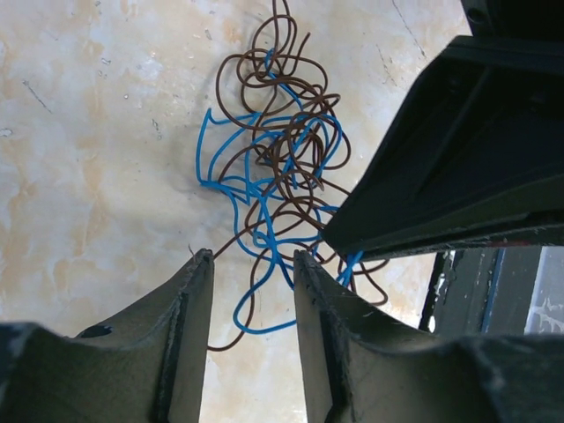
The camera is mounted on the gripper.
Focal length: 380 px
Pixel (x=146, y=166) is how far from pixel (x=387, y=166)?
Options: 12.0 centimeters | 17.8 centimeters
12.0 centimeters
Pixel (x=304, y=240) is how far from pixel (x=86, y=162)?
Options: 5.2 centimeters | 8.2 centimeters | 12.9 centimeters
12.9 centimeters
Pixel (x=360, y=337) is how far from pixel (x=240, y=284)?
Options: 34.0 centimeters | 15.7 centimeters
15.7 centimeters
Which is nearest the camera out of pixel (x=304, y=240) and pixel (x=387, y=166)?
Options: pixel (x=387, y=166) | pixel (x=304, y=240)
pixel (x=387, y=166)
